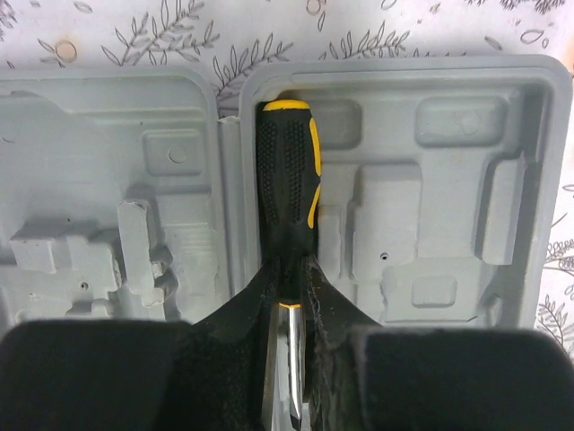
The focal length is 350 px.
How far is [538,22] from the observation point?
0.406 ft

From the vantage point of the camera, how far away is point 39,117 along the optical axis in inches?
5.15

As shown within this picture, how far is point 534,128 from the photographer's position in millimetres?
132

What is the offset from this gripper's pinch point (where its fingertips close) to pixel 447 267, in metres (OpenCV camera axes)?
(0.069, 0.002, 0.003)

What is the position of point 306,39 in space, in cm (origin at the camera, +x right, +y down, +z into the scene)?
(0.6, -6.4, 12.4)

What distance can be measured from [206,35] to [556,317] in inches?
7.59

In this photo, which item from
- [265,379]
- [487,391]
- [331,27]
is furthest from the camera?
[331,27]

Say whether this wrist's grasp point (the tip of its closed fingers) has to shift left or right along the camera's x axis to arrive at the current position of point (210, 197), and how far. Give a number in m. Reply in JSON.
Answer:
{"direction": "left", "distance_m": 0.031}

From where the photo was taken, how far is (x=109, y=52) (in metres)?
0.124

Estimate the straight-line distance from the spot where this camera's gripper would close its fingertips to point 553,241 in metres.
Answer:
0.115

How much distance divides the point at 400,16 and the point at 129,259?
139 millimetres

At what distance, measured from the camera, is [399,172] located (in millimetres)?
136

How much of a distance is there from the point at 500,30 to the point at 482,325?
120mm

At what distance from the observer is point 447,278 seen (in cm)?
15.4

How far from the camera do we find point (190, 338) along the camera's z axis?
3.7cm

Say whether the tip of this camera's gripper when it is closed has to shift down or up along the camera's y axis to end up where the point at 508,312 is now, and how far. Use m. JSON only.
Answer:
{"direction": "down", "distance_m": 0.021}

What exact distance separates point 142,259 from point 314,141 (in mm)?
84

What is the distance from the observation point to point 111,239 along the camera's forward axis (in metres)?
0.145

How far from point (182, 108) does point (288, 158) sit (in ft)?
0.156

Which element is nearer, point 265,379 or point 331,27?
point 265,379

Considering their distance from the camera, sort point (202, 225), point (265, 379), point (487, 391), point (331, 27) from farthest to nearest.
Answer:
point (202, 225) > point (331, 27) > point (265, 379) > point (487, 391)

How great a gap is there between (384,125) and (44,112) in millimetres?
128

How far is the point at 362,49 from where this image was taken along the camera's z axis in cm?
12.5

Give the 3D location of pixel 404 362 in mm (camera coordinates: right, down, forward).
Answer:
(10, 13, 31)

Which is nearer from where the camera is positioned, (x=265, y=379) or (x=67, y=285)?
(x=265, y=379)

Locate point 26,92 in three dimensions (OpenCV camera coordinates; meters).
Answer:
(-0.097, -0.047, 0.128)

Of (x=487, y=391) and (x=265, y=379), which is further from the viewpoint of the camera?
(x=265, y=379)
